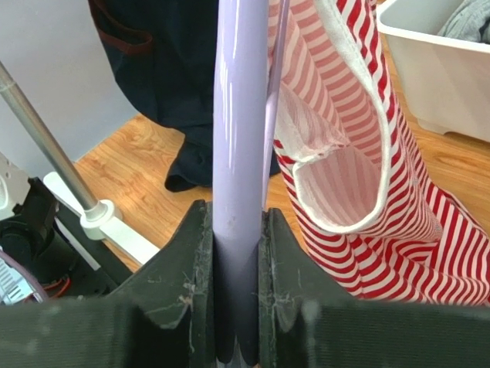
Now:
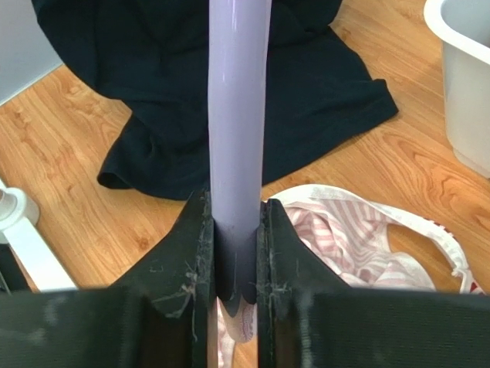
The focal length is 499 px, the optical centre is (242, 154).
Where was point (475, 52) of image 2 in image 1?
[406, 35]
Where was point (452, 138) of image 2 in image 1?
[414, 111]
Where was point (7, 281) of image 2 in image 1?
[105, 264]
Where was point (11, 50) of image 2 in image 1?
[84, 119]
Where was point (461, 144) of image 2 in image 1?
[418, 111]
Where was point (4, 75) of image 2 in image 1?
[79, 139]
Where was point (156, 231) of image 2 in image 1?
hidden
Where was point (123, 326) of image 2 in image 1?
on the gripper
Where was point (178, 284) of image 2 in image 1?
on the gripper
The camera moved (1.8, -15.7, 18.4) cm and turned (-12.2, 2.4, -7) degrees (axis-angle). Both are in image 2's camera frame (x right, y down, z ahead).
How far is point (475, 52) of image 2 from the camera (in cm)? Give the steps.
In image 1: (406, 35)
Lens distortion: small
Corrected for the turn = (406, 35) rotated by (12.2, -2.4, 7) degrees = (415, -61)
Disparity in y = -61 - 52 = -113 px
Pixels from centre = -61 - 154 = -215 px
Depth = (focal length * move down - pixels from centre * move ahead) / disparity = (499 * (-15.7) - (-215) * 18.4) / (-113) = (-7834.3 - (-3956)) / (-113) = -3878.3 / (-113) = 34.3 cm
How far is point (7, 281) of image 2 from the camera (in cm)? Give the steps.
In image 1: (105, 264)
Lens distortion: small
Corrected for the turn = (105, 264) rotated by (12.2, -2.4, 7) degrees = (79, 138)
Disparity in y = 138 - 281 = -143 px
Pixels from centre = 138 - 154 = -16 px
Depth = (focal length * move down - pixels from centre * move ahead) / disparity = (499 * (-15.7) - (-16) * 18.4) / (-143) = (-7834.3 - (-294.4)) / (-143) = -7539.9 / (-143) = 52.7 cm
